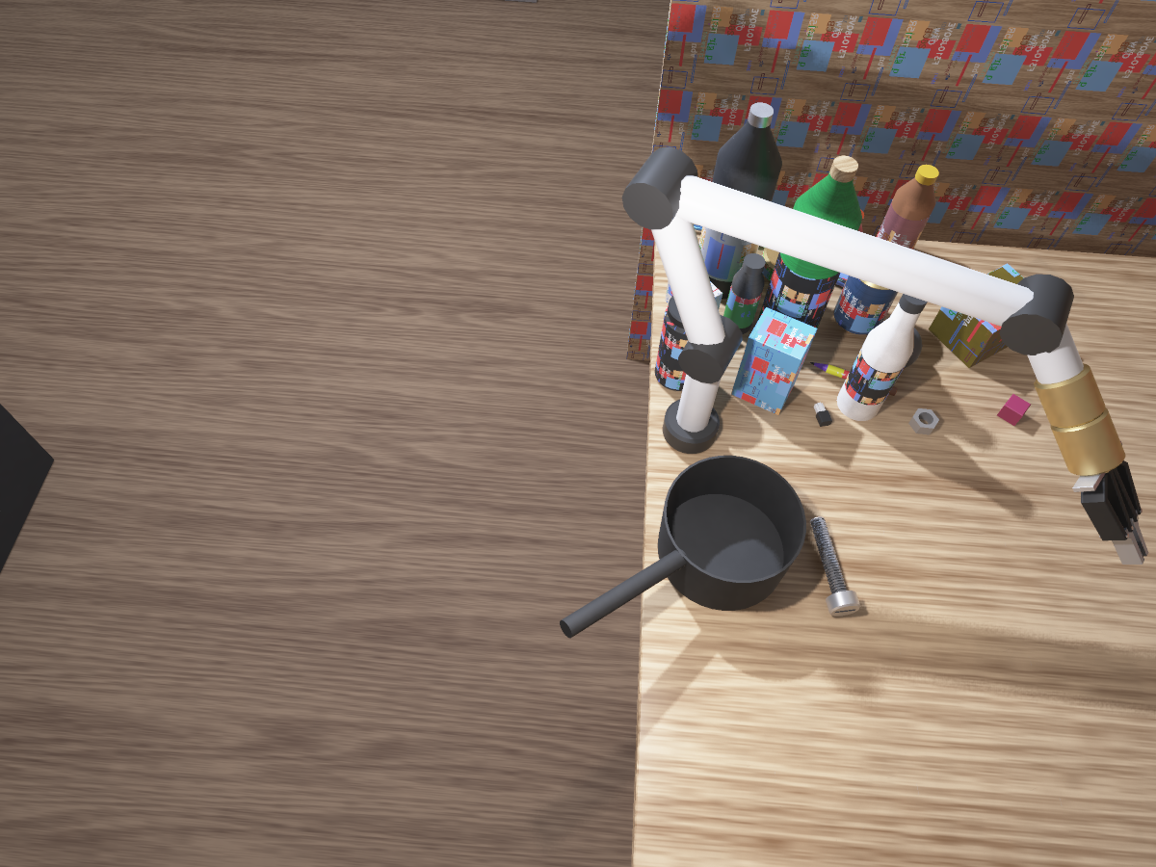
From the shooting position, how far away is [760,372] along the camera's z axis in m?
1.153

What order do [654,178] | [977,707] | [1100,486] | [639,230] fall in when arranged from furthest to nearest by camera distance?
[639,230] > [977,707] > [1100,486] > [654,178]

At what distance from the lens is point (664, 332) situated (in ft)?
3.742

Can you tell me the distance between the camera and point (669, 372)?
1187mm

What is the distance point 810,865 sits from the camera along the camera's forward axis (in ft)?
2.939

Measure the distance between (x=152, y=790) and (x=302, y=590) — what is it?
1.415ft

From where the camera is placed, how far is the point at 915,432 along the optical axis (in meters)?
1.195

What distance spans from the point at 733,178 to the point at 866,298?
0.883 ft

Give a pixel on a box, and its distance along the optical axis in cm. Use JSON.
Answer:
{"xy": [773, 360], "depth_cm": 112.3}

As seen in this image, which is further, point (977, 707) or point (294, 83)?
point (294, 83)

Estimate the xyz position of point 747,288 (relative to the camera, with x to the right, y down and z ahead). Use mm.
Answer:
(240, -206, 1201)

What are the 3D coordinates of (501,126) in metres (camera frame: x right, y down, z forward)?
(-0.228, -0.915, 2.523)

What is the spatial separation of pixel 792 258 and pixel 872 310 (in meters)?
0.186

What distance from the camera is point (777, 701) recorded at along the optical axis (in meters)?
0.987

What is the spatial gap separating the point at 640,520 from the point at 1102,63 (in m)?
1.152

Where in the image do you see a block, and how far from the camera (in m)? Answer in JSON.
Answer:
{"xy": [1013, 409], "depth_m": 1.188}

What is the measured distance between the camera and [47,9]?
2777mm

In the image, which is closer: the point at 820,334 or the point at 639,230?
the point at 820,334

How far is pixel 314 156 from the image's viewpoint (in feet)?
7.969
